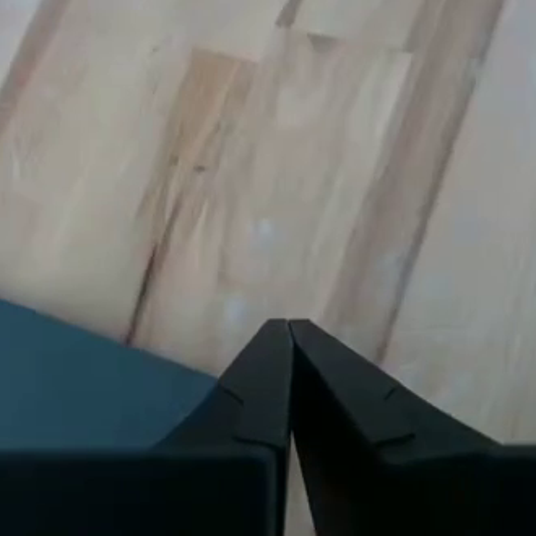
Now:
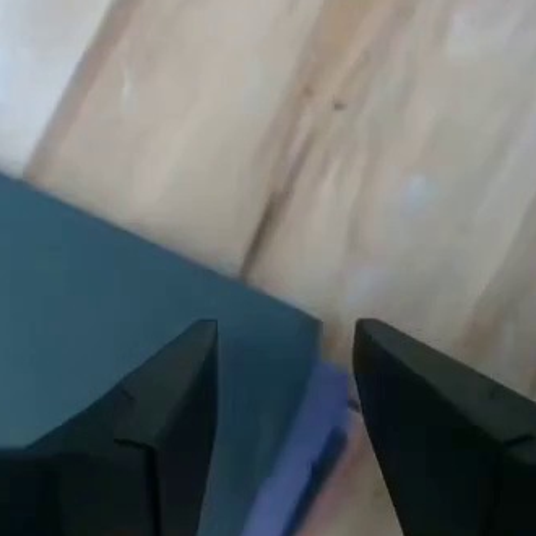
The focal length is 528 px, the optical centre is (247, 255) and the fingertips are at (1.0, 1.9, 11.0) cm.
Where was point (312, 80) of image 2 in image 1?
[177, 149]
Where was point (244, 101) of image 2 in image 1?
[122, 172]
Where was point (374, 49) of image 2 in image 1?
[222, 122]
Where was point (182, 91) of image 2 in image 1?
[67, 168]
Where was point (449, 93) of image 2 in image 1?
[282, 152]
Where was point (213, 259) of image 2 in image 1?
[109, 311]
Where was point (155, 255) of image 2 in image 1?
[58, 329]
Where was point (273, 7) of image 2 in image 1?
[138, 92]
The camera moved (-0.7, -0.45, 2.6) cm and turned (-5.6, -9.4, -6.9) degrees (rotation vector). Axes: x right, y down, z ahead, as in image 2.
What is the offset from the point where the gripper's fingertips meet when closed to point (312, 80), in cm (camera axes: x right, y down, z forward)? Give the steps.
Match in image 1: (177, 149)
Lens distortion: small
With the camera's turn undone = (177, 149) rotated by (5.6, 9.4, 6.9) degrees = (280, 92)
Parallax in x = 280 - 312 = -32 px
Pixels from centre = 280 - 247 = 33 px
Depth = (focal length * move right - pixels from centre * move ahead) / parallax = (528 * (-0.7) - 33 * 2.6) / (-32) = (-369.6 - 85.8) / (-32) = -455.4 / (-32) = 14.2 cm
Right of the camera = (x - centre x) * depth / focal length = (312 - 247) * 14.2 / 528 = 1.7 cm
Down from the camera = (y - centre y) * depth / focal length = (80 - 255) * 14.2 / 528 = -4.7 cm
Offset = (right, down, depth) - fingertips = (1.7, -4.7, 14.2) - (1.0, 1.9, 11.0) = (0.7, -6.6, 3.2) cm
Between the fingers? no
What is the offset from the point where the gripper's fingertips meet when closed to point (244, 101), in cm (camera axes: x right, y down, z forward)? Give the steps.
Match in image 1: (122, 172)
Lens distortion: small
With the camera's turn undone = (122, 172) rotated by (5.6, 9.4, 6.9) degrees = (223, 111)
Parallax in x = 223 - 244 = -21 px
Pixels from centre = 223 - 247 = -24 px
Depth = (focal length * move right - pixels from centre * move ahead) / parallax = (528 * (-0.7) - (-24) * 2.6) / (-21) = (-369.6 - (-62.4)) / (-21) = -307.2 / (-21) = 14.6 cm
Right of the camera = (x - centre x) * depth / focal length = (244 - 247) * 14.6 / 528 = -0.1 cm
Down from the camera = (y - centre y) * depth / focal length = (101 - 255) * 14.6 / 528 = -4.3 cm
Offset = (right, down, depth) - fingertips = (-0.1, -4.3, 14.6) - (1.0, 1.9, 11.0) = (-1.1, -6.2, 3.6) cm
Between the fingers? no
